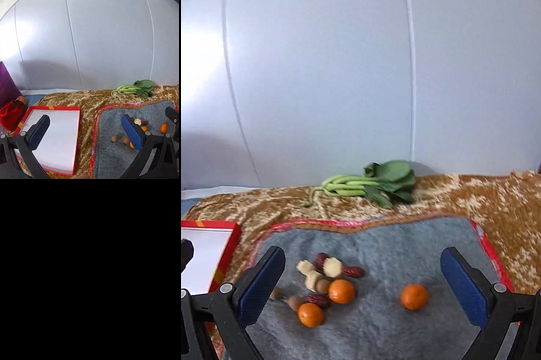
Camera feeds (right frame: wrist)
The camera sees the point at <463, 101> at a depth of 312 mm.
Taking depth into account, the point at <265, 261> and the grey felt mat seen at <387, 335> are 184 mm apart.
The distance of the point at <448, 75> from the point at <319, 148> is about 306 mm.
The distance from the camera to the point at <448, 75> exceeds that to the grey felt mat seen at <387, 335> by 124 mm.
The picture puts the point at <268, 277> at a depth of 79 mm.
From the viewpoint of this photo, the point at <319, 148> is 400 mm away.
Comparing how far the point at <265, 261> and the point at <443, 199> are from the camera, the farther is the point at <443, 199>.
